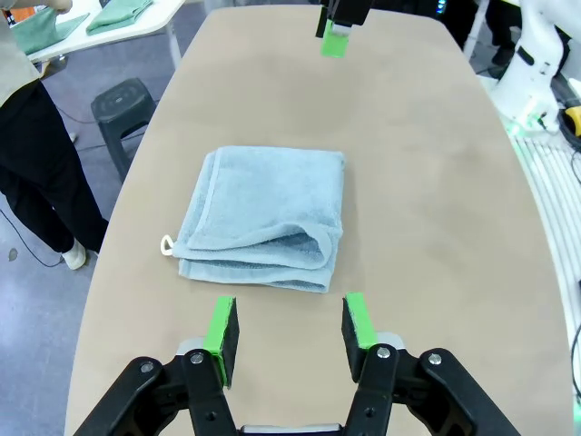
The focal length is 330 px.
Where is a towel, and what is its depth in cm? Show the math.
Location: (264, 217)
Edges: (188, 208), (340, 223)
Apparent size = √((340 − 188)² + (223 − 208)²) = 153 px
True size ≈ 18.4 cm
Distance = focal length × true size / apparent size = 330 × 18.4 / 153 = 39.7 cm
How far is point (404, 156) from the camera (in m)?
0.43
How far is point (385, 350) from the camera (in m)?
0.10
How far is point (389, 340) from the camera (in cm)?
10.7
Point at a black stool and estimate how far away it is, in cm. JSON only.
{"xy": [123, 101], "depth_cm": 124.5}
